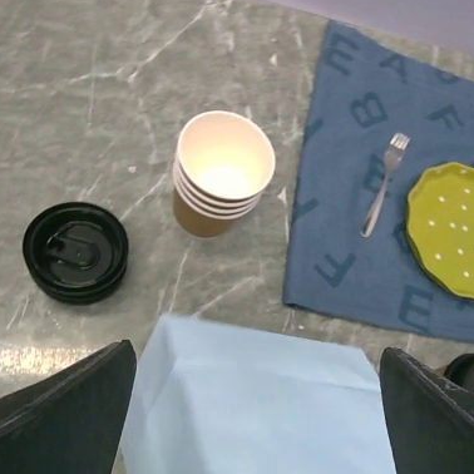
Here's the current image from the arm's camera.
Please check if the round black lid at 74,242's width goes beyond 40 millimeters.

yep

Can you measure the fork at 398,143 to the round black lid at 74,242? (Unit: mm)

Estimated: 443 millimeters.

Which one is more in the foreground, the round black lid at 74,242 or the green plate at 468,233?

The round black lid is closest.

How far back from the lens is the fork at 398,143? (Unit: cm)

Looks like 66.9 centimeters.

